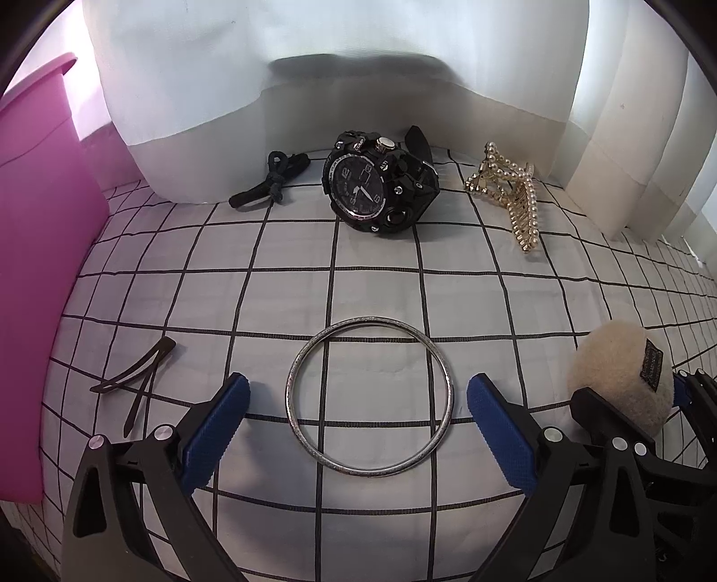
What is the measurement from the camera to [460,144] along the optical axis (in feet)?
0.668

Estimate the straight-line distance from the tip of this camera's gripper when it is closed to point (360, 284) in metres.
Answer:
0.045

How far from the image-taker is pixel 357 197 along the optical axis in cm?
14.5

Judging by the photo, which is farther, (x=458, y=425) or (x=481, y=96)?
(x=481, y=96)

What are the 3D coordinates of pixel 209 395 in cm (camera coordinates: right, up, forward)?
(-7.0, -4.5, 11.1)

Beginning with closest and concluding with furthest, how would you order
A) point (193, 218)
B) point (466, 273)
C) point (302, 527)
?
point (302, 527), point (466, 273), point (193, 218)

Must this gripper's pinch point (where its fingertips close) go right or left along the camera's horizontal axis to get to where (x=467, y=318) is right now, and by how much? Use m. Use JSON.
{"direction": "right", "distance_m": 0.056}

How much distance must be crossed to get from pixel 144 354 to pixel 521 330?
210mm

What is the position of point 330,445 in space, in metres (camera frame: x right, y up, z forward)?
(-0.011, -0.060, 0.102)

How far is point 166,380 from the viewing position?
0.113m

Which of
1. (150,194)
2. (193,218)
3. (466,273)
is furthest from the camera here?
(150,194)

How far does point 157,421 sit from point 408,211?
173 mm

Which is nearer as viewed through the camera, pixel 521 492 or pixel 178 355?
pixel 521 492

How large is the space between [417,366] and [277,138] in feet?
0.682

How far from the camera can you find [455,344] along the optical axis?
12.5 centimetres

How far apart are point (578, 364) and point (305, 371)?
0.145 m

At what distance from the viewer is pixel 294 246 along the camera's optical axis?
0.156m

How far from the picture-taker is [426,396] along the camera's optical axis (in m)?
0.113

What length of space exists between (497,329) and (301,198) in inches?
5.88

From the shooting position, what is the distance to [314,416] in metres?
0.109

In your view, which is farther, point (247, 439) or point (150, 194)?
point (150, 194)

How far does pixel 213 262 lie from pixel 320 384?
0.329 feet

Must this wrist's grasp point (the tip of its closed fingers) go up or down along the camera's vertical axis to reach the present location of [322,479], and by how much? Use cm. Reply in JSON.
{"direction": "down", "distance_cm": 3.8}

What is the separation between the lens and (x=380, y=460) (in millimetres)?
99

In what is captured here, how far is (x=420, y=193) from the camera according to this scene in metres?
0.135

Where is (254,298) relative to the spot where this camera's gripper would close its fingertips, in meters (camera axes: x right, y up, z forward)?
(-0.055, 0.036, 0.008)

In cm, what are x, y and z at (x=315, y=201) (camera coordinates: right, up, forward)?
(-2.9, 6.8, 17.8)
